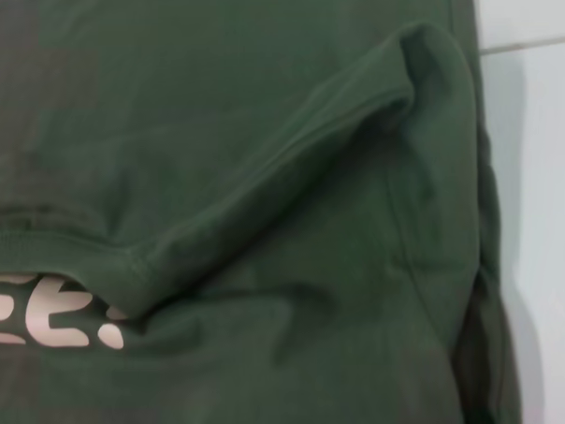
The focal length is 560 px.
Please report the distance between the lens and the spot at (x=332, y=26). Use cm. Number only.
33.5
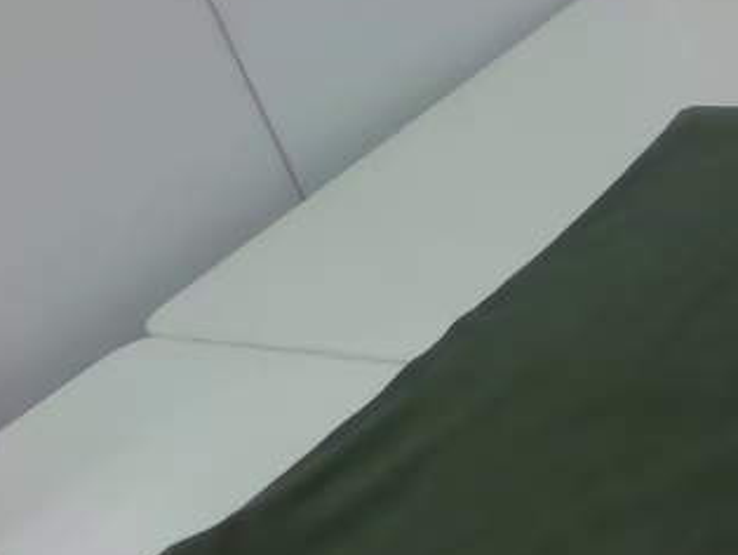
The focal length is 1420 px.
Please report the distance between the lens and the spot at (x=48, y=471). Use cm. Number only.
78.3
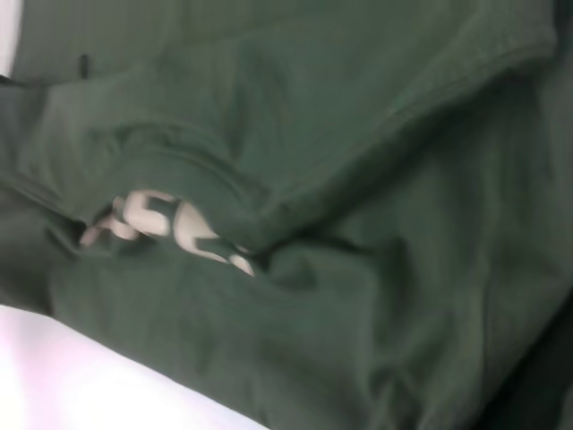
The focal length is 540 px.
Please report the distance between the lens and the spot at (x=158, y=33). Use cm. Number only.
40.0
